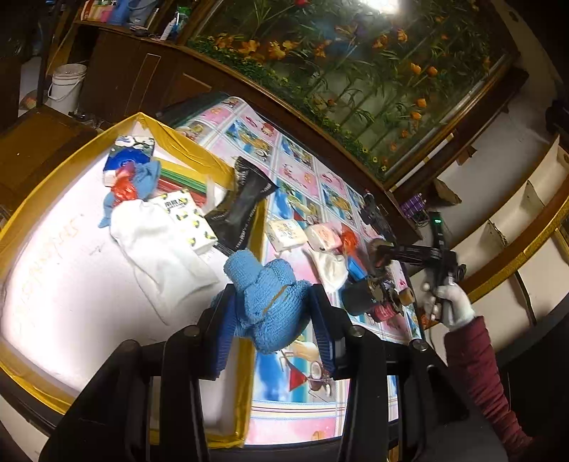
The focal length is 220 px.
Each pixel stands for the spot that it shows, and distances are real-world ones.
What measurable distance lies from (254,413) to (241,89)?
1.42 m

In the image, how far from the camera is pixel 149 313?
0.16 metres

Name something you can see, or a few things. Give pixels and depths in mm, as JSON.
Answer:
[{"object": "black pouch", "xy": [244, 203], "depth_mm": 265}, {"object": "white cloth", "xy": [329, 268], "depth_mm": 337}, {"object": "yellow-rimmed tray", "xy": [171, 142], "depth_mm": 261}]

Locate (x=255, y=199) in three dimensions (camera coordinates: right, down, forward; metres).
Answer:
(-0.024, -0.044, 0.276)

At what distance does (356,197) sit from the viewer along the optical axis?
0.79 meters

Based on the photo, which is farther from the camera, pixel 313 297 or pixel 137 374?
pixel 313 297

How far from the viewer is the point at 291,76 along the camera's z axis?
1.11m

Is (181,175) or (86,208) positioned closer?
(86,208)

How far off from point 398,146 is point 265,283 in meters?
1.72

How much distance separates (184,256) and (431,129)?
1.83 metres

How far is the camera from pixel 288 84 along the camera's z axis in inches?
45.22

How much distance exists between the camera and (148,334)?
14.7cm

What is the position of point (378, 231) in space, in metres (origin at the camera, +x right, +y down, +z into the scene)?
(0.360, -0.008, 0.693)

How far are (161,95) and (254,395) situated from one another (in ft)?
5.21

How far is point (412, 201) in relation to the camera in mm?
1482

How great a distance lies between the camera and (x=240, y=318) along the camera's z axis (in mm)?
112

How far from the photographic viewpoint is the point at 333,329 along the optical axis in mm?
77

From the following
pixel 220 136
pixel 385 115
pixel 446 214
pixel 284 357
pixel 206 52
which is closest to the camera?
pixel 284 357
